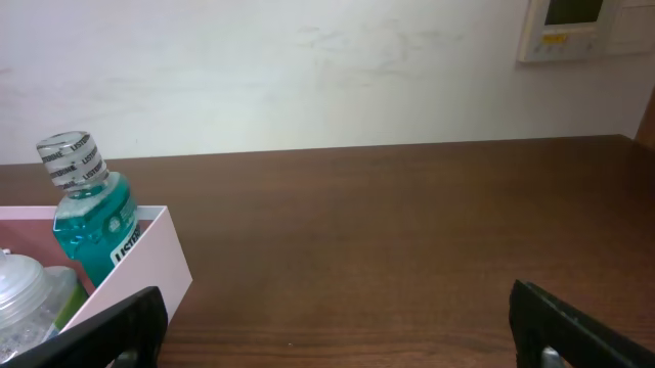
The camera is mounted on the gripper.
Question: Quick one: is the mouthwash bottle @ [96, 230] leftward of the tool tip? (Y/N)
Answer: Y

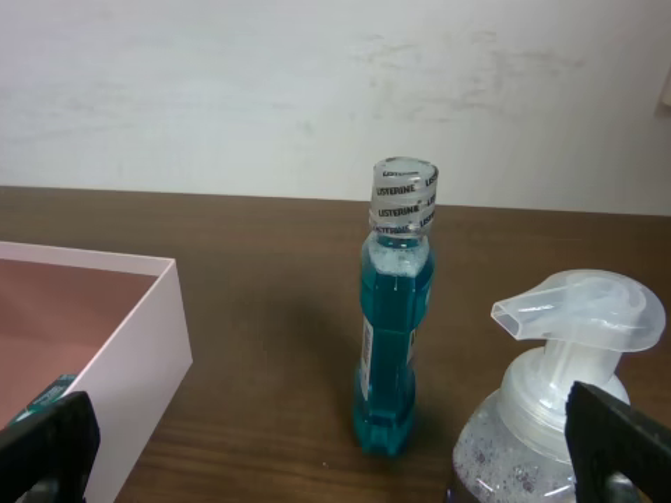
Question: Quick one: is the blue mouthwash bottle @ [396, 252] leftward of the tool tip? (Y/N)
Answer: N

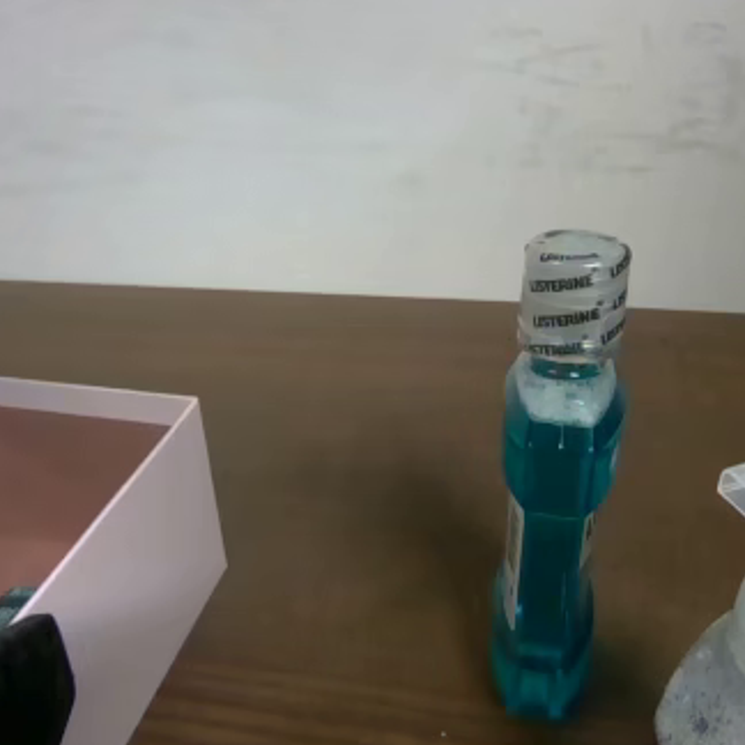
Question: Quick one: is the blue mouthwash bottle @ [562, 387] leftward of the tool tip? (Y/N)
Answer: N

